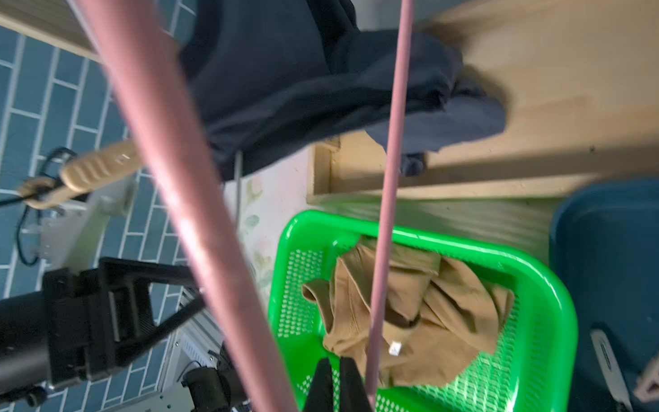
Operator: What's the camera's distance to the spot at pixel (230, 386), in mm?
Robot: 572 mm
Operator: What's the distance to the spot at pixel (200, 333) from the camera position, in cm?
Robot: 74.3 cm
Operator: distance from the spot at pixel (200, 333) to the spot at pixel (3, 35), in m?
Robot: 0.629 m
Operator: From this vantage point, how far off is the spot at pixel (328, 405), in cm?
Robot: 7.4 cm
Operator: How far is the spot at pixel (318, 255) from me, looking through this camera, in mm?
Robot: 528 mm
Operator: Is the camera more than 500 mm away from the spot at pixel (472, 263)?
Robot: no
